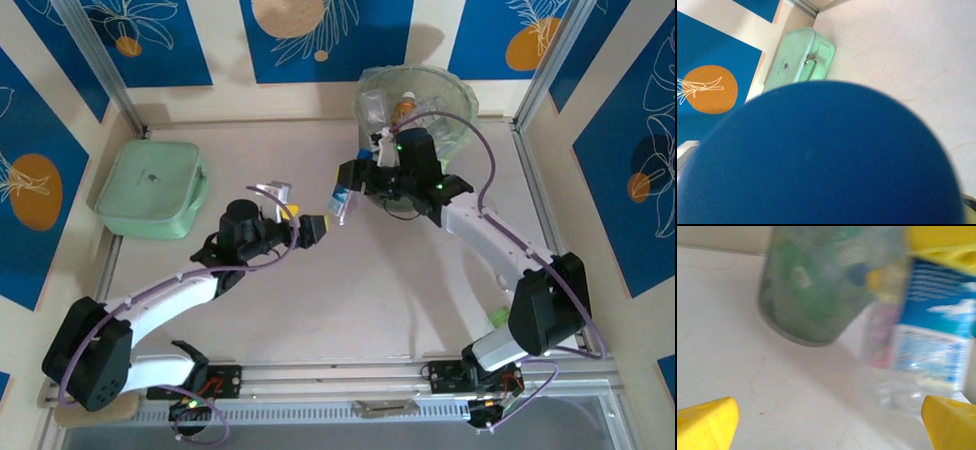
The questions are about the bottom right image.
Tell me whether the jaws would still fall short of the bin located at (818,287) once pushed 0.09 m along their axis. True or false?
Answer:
True
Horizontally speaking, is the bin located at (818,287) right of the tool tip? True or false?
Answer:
False
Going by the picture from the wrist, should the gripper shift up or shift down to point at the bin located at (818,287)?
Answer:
up
